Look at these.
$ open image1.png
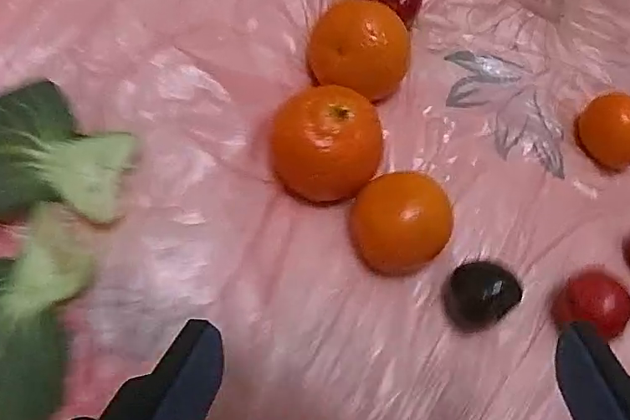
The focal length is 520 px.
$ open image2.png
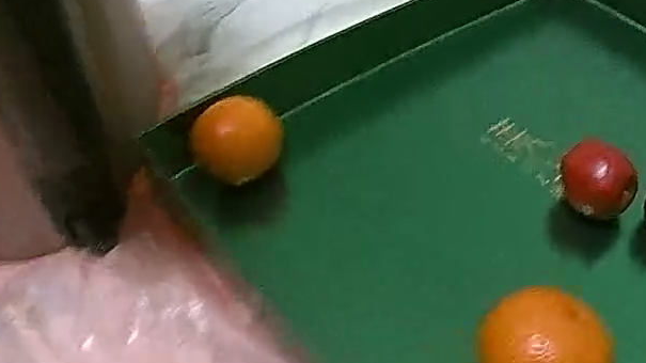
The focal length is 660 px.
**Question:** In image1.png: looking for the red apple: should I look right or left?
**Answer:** Right.

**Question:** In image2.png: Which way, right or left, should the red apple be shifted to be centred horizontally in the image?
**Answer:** Left.

